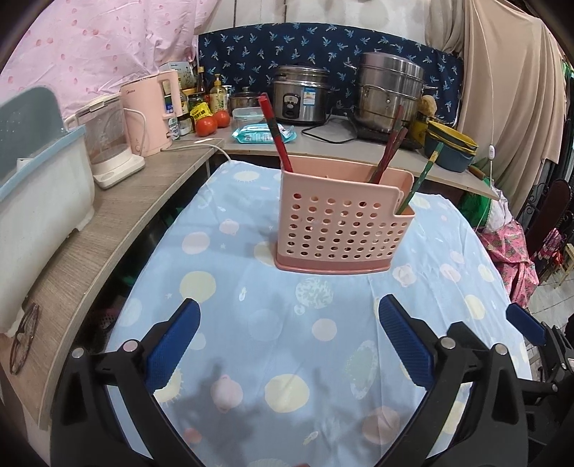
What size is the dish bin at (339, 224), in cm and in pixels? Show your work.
Physical span ≈ 16.0 cm
Opposite edges: (341, 274), (351, 161)
Span in pixels = sqrt((351 - 341)^2 + (274 - 161)^2) = 113 px
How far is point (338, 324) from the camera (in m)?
0.25
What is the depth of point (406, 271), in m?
0.32
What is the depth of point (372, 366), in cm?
21.2
